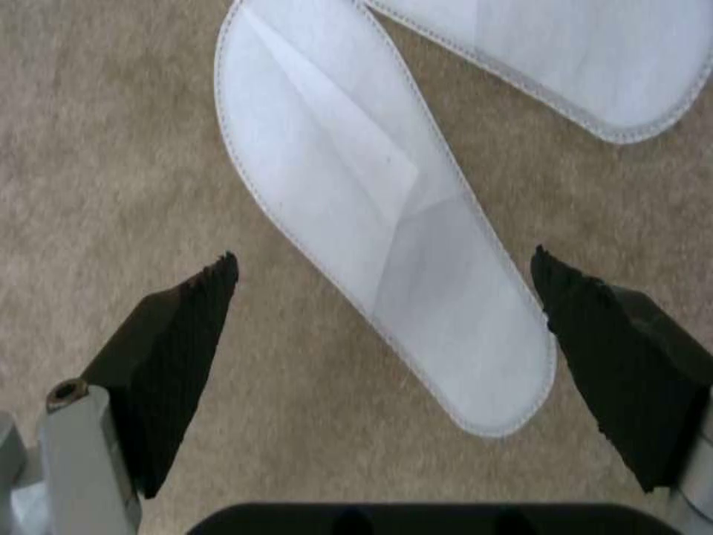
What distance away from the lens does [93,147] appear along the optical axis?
0.793 ft

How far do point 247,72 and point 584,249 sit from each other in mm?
238

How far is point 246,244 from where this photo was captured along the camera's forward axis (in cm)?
25.2

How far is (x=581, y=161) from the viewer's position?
0.769ft

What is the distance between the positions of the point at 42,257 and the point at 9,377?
8.3 centimetres

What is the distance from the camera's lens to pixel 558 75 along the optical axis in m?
0.217

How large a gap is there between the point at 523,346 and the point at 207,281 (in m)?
0.226

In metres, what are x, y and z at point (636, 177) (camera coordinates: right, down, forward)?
(0.182, -0.044, 0.235)

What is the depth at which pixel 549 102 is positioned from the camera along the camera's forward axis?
0.727 ft

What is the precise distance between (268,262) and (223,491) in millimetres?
151

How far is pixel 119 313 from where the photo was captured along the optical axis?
26.5 centimetres

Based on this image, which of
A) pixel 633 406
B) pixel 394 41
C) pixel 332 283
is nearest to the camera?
pixel 633 406

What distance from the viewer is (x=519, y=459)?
0.276 m

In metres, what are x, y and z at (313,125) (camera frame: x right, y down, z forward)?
(-0.028, -0.068, 0.230)

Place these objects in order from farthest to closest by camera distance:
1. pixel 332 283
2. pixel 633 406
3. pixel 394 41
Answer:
pixel 332 283, pixel 394 41, pixel 633 406

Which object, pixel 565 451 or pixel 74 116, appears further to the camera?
pixel 565 451

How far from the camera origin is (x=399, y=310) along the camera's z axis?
0.253 meters

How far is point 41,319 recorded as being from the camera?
0.877 feet

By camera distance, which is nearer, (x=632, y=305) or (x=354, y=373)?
(x=632, y=305)

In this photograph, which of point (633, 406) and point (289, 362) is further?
point (289, 362)

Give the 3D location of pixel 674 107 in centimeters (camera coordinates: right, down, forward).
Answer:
(18.8, -7.2, 21.5)

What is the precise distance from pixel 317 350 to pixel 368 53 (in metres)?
0.154
